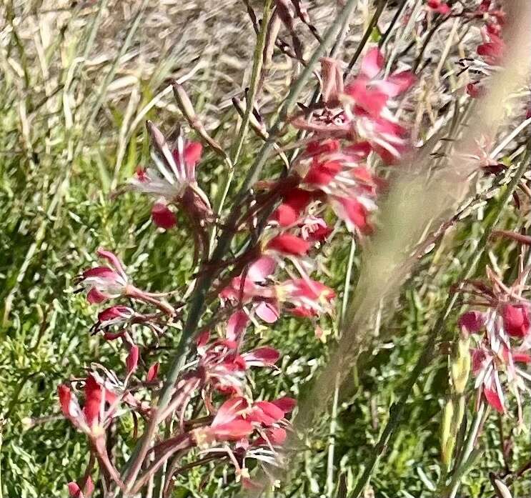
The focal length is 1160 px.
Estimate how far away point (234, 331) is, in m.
0.209
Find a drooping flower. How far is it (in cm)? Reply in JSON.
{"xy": [171, 180], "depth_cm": 20.5}
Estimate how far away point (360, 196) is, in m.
0.193
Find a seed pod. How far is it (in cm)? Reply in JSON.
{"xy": [447, 434], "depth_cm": 24.0}
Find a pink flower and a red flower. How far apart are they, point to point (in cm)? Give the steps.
Pink flower: pixel (376, 106), depth ≈ 19.1 cm
Red flower: pixel (230, 421), depth ≈ 20.5 cm
Difference in the image plane ≈ 5.9 cm
Depth difference = 20.5 − 19.1 = 1.4 cm
Straight-line distance = √(difference in the image plane² + depth difference²) = √(5.9² + 1.4²) = 6.1 cm
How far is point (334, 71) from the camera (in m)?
0.192
